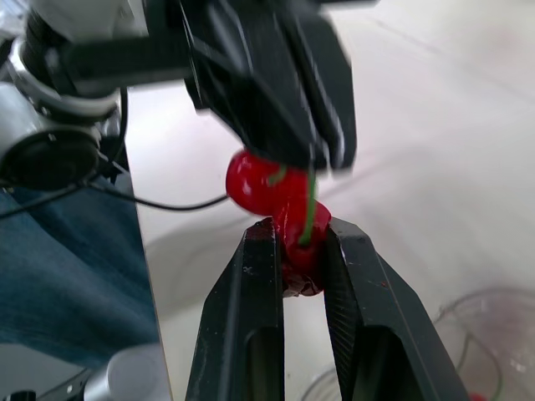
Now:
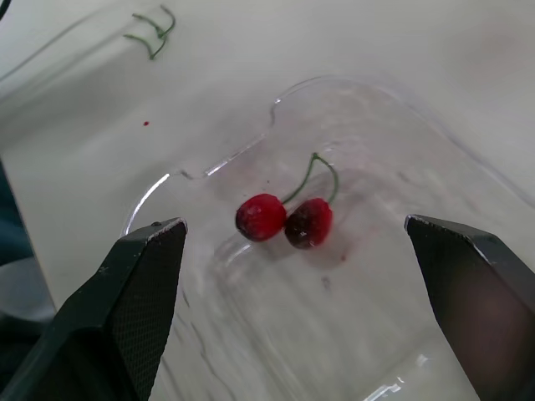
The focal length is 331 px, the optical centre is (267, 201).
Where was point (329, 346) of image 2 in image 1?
out of view
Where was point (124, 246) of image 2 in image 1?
on the gripper
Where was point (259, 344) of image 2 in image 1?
out of view
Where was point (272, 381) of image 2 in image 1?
out of view
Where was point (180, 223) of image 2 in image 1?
on the gripper
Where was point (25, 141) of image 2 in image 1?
[174, 258]
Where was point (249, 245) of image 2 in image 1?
out of view
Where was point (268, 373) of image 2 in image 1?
out of view
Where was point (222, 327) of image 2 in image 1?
out of view
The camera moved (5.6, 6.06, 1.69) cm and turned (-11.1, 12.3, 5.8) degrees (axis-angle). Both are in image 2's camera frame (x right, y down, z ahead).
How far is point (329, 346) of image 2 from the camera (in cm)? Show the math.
Match in image 1: out of view, so can't triangulate
Depth: about 17.9 cm
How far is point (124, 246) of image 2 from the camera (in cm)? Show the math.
Match in image 1: it moves with the camera, so can't triangulate
Depth: about 7.2 cm
